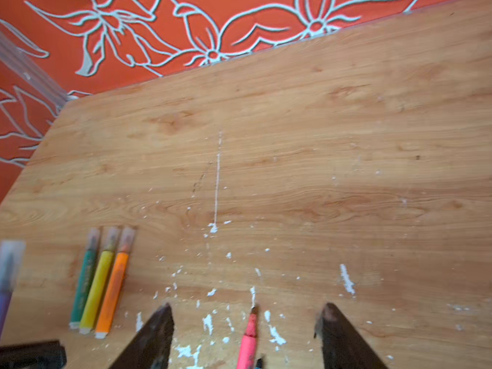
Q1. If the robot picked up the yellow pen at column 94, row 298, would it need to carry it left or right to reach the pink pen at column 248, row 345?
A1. right

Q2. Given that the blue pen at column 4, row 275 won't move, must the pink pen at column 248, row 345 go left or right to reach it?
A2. left

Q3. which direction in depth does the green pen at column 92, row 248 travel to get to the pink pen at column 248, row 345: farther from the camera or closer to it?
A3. closer

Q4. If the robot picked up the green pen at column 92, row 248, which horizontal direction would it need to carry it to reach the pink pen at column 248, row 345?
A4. right

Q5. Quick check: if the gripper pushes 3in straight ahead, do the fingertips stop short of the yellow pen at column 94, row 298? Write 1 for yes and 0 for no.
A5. 1

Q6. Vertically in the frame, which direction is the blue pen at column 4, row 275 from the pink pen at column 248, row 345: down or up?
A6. up

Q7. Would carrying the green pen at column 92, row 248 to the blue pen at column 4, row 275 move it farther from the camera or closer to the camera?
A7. closer

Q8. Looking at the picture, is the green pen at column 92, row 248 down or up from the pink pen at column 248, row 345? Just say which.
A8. up

